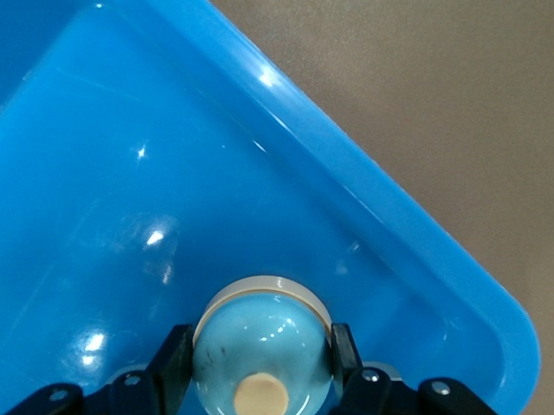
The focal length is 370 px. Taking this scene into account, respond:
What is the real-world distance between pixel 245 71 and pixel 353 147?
0.046m

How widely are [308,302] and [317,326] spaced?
0.011m

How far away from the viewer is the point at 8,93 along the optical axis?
0.152 metres

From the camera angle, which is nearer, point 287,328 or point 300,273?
point 287,328

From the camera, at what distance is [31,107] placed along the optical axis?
0.510ft

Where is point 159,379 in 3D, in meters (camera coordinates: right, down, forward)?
(-0.038, 0.055, 0.119)

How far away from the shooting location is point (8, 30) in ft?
0.450

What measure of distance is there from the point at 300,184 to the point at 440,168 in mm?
63

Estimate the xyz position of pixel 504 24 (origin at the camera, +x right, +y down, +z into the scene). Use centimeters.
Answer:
(9.6, -7.7, 15.1)

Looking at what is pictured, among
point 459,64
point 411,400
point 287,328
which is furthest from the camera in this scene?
point 459,64

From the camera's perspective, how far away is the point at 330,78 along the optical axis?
15.7cm

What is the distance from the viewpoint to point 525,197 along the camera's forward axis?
16.3 cm

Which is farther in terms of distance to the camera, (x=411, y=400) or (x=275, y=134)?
(x=275, y=134)

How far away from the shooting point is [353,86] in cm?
15.7

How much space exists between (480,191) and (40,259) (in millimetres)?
199

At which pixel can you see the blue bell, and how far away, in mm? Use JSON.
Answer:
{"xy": [256, 355], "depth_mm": 129}

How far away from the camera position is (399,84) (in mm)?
157

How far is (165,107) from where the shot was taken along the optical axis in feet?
0.508
